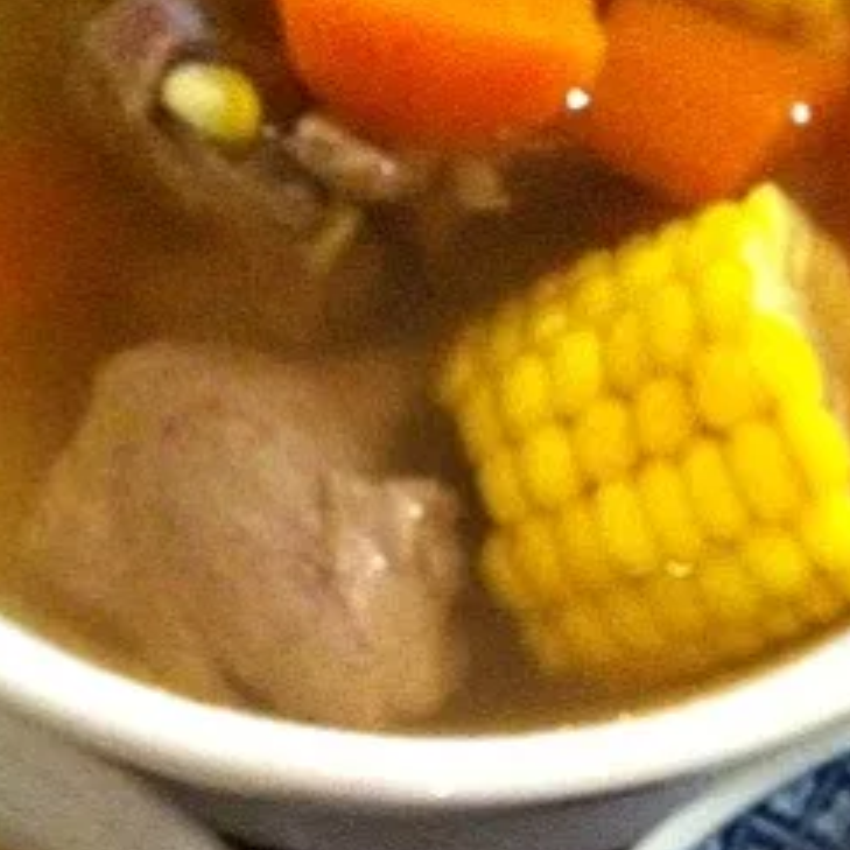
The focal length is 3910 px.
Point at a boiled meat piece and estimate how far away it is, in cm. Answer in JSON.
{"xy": [260, 533], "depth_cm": 41.9}
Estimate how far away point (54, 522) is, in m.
0.426
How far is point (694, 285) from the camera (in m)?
0.406
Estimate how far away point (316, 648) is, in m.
0.415
